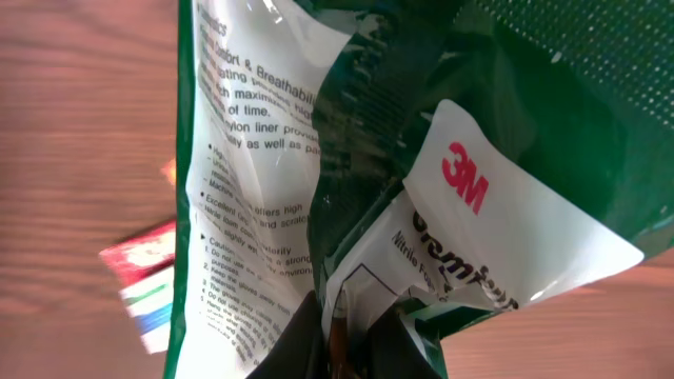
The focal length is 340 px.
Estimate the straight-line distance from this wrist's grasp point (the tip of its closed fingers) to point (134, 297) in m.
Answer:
0.229

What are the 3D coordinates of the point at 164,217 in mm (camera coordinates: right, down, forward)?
(-142, 22, 275)

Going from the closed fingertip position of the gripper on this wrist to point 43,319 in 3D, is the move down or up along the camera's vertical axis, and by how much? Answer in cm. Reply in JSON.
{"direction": "down", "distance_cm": 6.8}

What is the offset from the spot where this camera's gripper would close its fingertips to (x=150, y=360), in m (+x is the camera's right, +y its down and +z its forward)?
(-0.148, 0.100, 0.169)

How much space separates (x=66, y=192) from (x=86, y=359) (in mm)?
133

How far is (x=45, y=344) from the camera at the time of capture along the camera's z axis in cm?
26.3

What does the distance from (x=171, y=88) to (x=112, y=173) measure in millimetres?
84

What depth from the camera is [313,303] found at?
0.084 meters

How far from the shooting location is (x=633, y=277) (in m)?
0.286

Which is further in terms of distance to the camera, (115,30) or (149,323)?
(115,30)

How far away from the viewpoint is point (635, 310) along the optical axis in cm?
28.3

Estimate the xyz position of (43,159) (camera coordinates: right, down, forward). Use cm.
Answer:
(-24.1, -2.5, 27.5)

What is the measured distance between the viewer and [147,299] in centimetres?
25.5

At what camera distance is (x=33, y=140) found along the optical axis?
0.276 meters

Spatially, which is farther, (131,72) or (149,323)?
(131,72)

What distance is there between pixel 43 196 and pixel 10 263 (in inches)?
2.26

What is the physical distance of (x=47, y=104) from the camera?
27.9 cm

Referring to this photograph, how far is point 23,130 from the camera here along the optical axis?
0.276 meters

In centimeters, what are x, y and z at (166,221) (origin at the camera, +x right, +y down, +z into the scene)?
(-14.0, 2.6, 27.4)

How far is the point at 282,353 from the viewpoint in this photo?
0.062 meters

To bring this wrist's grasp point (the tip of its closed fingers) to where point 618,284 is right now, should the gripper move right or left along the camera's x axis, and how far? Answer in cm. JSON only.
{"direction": "right", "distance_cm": 23.5}

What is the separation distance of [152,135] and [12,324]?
0.592ft

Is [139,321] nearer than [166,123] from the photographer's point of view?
Yes

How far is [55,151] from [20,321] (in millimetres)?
136

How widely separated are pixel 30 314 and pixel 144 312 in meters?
0.096
